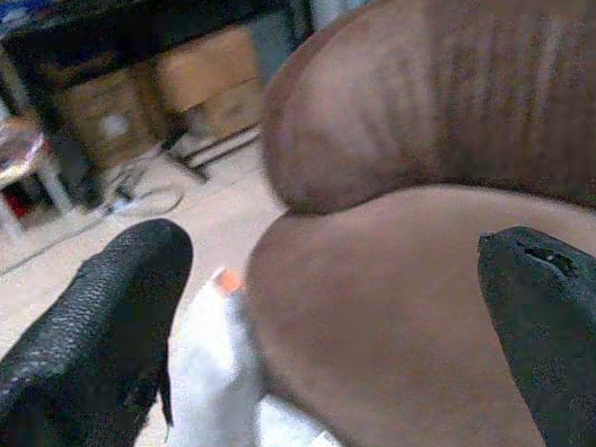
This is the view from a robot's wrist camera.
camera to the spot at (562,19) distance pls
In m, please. Approximately 0.703 metres
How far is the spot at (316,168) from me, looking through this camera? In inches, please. Approximately 32.3 inches
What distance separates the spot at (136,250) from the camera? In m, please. Approximately 0.083 metres
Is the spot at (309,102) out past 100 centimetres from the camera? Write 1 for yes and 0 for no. 0
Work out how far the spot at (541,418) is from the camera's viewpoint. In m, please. Approximately 0.081 metres
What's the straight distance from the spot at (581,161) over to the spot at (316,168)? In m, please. Approximately 0.429 metres
